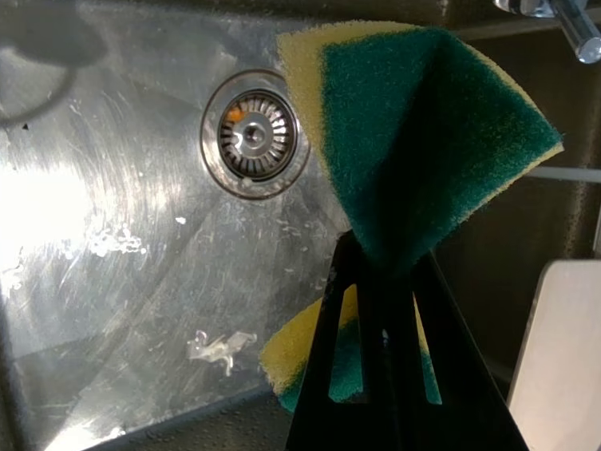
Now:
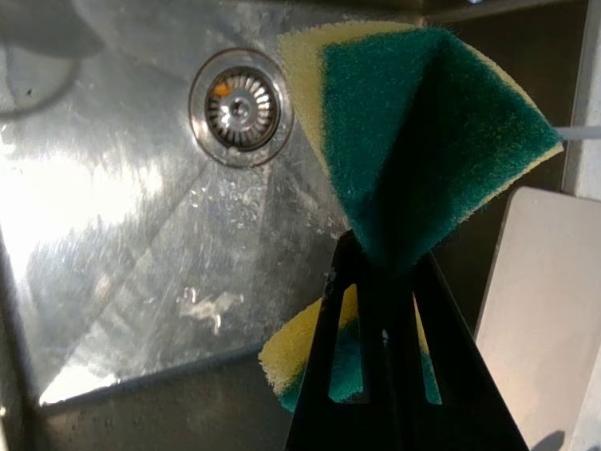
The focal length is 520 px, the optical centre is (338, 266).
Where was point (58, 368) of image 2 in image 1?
[59, 425]
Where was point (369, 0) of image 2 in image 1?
[391, 15]
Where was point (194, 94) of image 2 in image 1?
[206, 121]
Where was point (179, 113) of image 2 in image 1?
[190, 142]
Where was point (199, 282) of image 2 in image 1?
[210, 322]
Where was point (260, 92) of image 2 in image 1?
[276, 117]
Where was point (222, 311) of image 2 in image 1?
[234, 352]
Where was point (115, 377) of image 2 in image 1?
[120, 429]
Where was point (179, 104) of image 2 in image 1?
[190, 131]
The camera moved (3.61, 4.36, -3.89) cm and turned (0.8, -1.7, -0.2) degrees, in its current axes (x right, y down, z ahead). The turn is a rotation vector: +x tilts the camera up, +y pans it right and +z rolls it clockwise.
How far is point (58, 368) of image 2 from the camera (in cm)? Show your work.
In image 1: (59, 425)
Lens distortion: small
Corrected for the turn = (59, 425) rotated by (-0.8, 1.7, 0.2) degrees = (77, 430)
Parallax in y = 430 − 368 = 62 px
Pixels from centre = 430 − 266 = 164 px
Depth = (focal length × move down − pixels from centre × move ahead) ÷ parallax = (520 × 4.36 − 164 × (-3.89)) ÷ 62 = (2267.2 − (-637.96)) ÷ 62 = 2905.16 ÷ 62 = 46.9 cm
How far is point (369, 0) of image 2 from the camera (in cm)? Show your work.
In image 1: (391, 15)
Lens distortion: small
Corrected for the turn = (391, 15) rotated by (-0.8, 1.7, 0.2) degrees = (407, 23)
Parallax in x = 407 − 369 = 38 px
Pixels from centre = 407 − 338 = 69 px
Depth = (focal length × move right − pixels from centre × move ahead) ÷ parallax = (520 × 3.61 − 69 × (-3.89)) ÷ 38 = (1877.2 − (-268.41)) ÷ 38 = 2145.61 ÷ 38 = 56.5 cm
